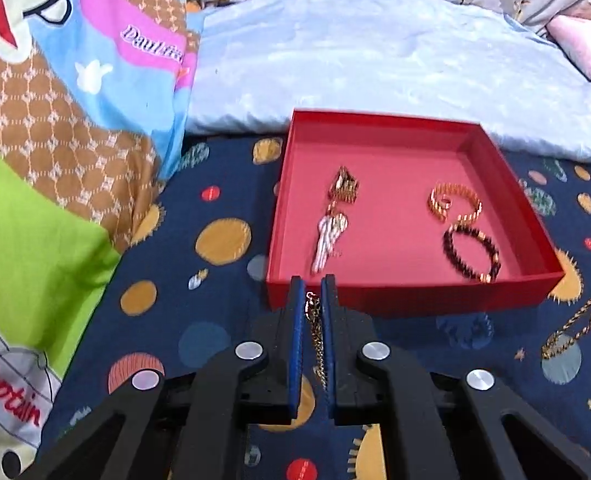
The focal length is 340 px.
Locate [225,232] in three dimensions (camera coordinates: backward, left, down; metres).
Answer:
(-0.320, 0.068, -0.006)

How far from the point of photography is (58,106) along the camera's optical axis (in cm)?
27.7

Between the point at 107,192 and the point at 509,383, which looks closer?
the point at 509,383

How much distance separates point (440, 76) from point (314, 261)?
1.434ft

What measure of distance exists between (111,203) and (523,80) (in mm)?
782

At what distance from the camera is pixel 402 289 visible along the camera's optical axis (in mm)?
224

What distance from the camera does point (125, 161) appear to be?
33.9 centimetres

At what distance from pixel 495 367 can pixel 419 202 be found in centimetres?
19.1

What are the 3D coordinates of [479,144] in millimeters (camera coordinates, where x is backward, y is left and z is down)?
(-368, -233, -116)

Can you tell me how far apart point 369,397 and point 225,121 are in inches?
15.55

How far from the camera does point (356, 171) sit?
0.376 m

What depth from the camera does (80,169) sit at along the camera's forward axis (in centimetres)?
29.4

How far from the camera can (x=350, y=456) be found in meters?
0.190

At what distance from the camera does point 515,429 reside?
1.89 inches

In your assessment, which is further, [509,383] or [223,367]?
[509,383]

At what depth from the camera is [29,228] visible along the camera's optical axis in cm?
21.3

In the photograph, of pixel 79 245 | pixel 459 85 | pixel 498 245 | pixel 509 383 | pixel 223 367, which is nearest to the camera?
pixel 223 367

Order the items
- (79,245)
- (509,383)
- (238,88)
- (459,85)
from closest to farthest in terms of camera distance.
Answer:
(509,383), (79,245), (238,88), (459,85)

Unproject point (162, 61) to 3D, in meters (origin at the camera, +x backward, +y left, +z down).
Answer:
(-0.423, 0.204, -0.258)

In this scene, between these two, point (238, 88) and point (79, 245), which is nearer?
point (79, 245)

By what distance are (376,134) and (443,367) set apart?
11.22 inches

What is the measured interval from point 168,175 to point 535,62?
96.6cm

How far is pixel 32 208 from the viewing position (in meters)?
0.224
